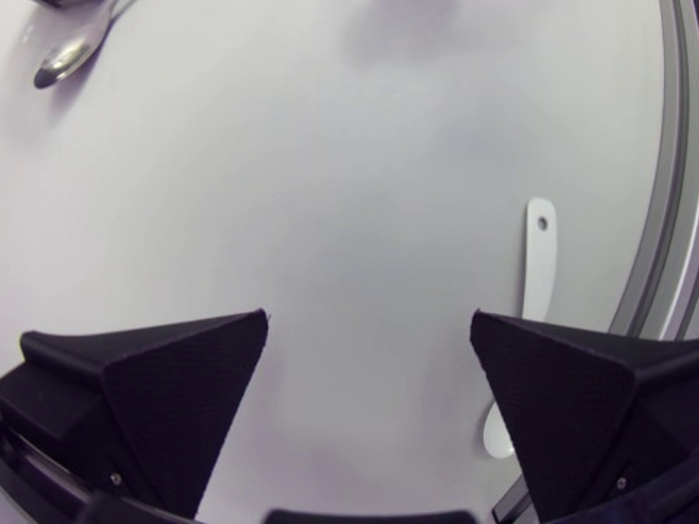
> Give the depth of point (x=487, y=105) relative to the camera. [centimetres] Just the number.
13
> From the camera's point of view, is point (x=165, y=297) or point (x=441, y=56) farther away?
point (x=165, y=297)
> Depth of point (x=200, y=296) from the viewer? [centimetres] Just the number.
15
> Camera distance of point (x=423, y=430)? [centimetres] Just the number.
15
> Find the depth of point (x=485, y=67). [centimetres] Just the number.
12
